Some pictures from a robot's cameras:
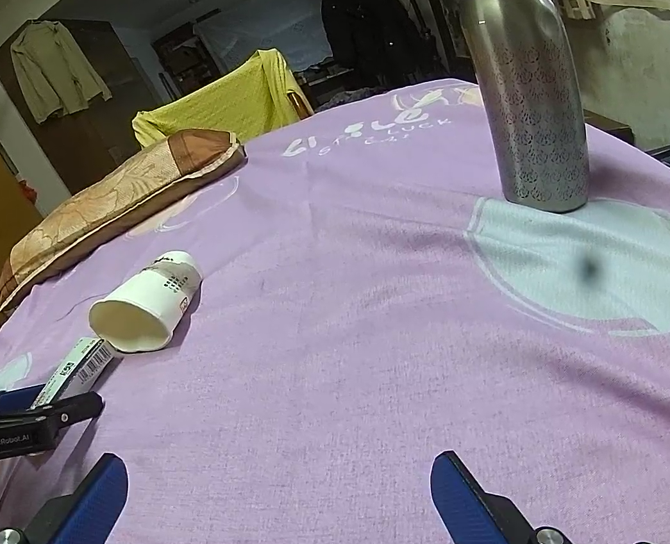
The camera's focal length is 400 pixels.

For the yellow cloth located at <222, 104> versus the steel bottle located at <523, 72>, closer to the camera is the steel bottle.
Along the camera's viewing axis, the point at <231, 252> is 35.5 cm out.
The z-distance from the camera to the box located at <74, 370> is 23.6 cm.
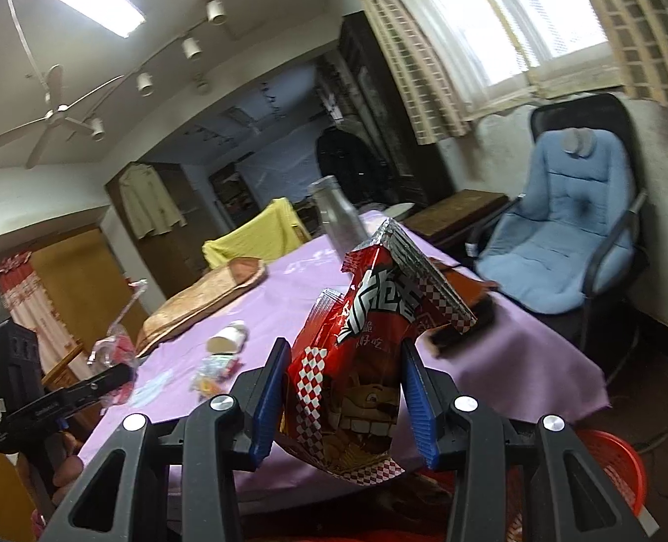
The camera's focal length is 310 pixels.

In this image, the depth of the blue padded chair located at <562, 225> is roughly 83.3 cm.
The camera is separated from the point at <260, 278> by 104.5 cm.
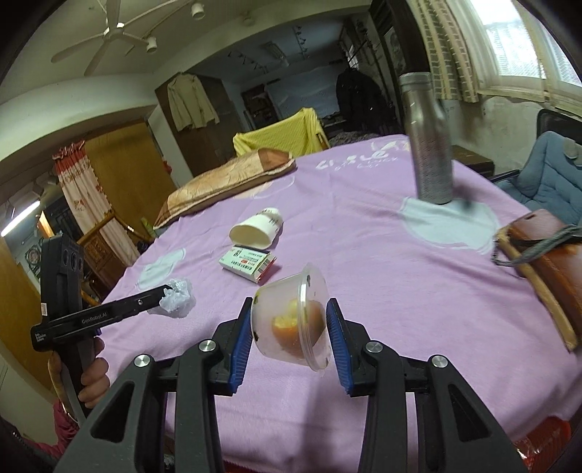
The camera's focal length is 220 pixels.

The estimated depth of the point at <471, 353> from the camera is 11.9 cm.
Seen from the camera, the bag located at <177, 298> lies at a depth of 19.2 cm.
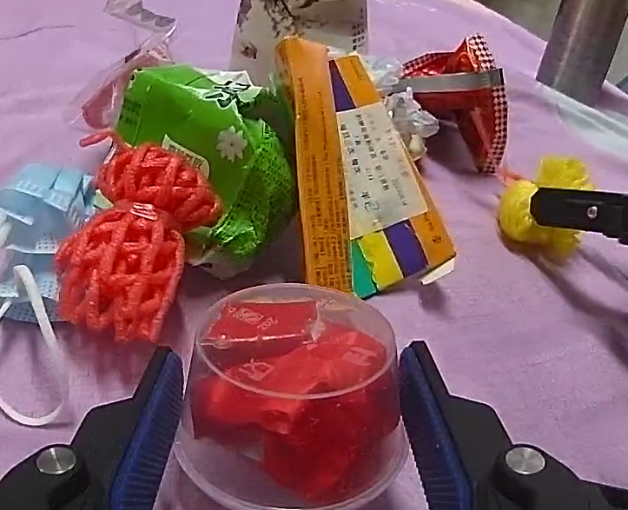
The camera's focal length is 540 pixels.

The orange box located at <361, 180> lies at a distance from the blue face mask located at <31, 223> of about 13.2 cm.
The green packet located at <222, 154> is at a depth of 19.7 cm.
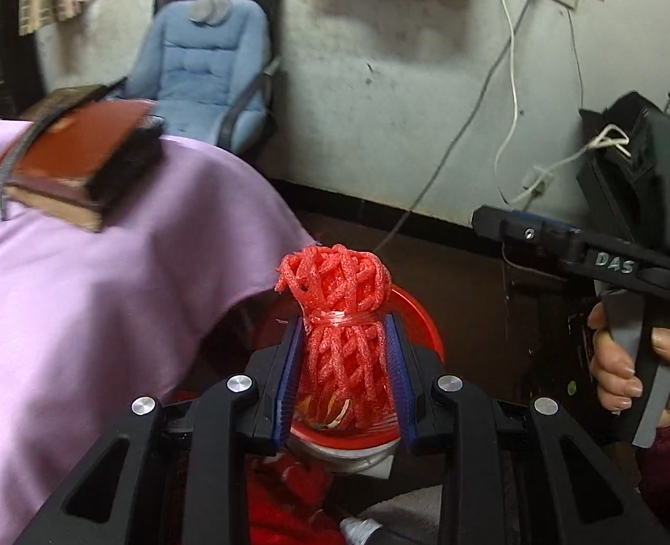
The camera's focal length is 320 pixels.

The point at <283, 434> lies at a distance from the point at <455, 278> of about 116.3 cm.
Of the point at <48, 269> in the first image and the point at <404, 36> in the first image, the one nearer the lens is the point at <48, 269> in the first image.
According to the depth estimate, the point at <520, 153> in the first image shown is 24.1 cm from the camera.
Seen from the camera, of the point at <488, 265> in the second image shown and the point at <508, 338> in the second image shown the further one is the point at <488, 265> in the second image shown.
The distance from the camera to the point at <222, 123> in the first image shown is 127.9 cm.
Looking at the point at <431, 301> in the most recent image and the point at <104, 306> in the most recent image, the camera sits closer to the point at <104, 306> in the most recent image.
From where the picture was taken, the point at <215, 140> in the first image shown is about 67.3 cm away.
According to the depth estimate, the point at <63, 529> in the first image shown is 5.6 cm from the camera.
